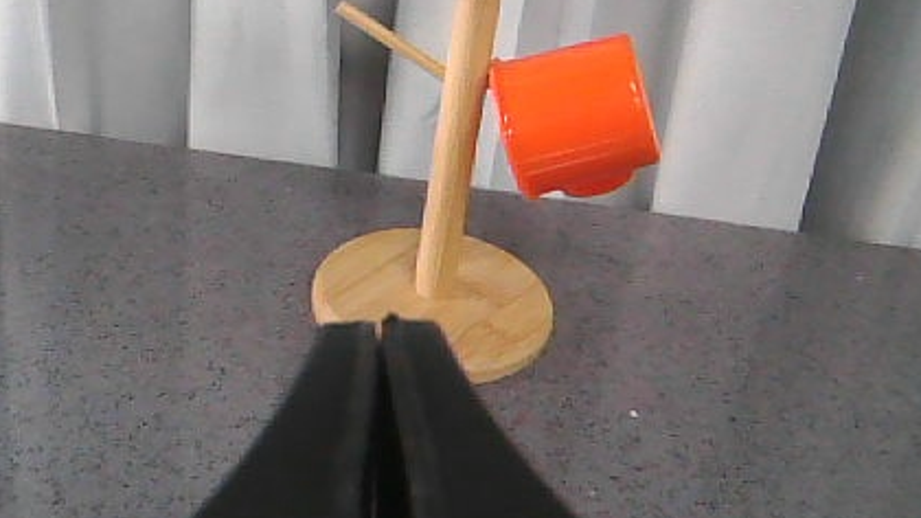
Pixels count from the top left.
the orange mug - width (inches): 2.7
